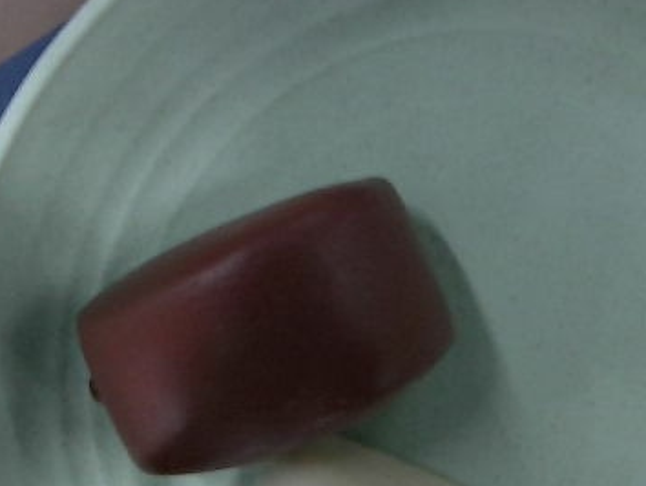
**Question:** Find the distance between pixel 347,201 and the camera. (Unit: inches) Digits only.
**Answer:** 5.3

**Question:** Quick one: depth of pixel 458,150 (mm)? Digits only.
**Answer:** 163

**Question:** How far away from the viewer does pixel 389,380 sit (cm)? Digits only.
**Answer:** 13.4

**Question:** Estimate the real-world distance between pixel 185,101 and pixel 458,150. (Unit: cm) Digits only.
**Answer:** 5.3

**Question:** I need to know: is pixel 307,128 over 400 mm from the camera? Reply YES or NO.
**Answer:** NO

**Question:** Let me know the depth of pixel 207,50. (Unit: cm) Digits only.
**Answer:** 15.3

